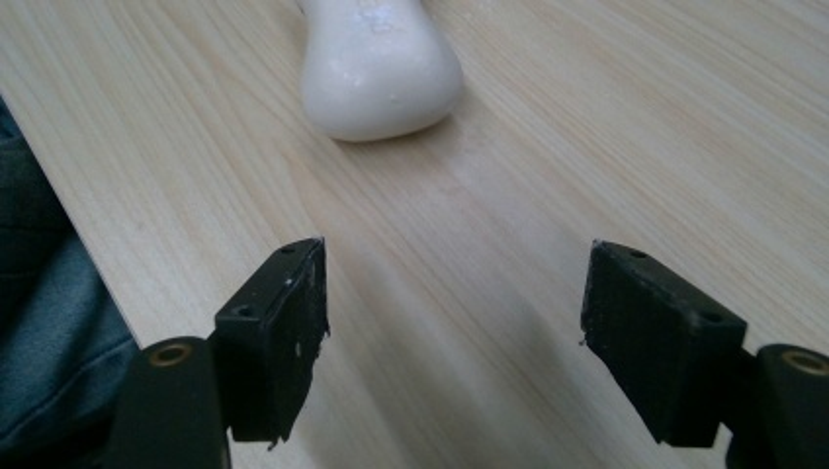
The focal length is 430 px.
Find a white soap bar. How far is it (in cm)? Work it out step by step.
Position in the image: (382, 71)
Endpoints: (304, 70), (460, 70)
Size in pixels = 460 - 304 = 156 px
Real size ≈ 4.8 cm
Depth = focal length × real size / size in pixels = 430 × 4.8 / 156 = 13.2 cm
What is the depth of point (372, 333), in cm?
12.5
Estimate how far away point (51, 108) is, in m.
0.157
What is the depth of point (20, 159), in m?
0.197
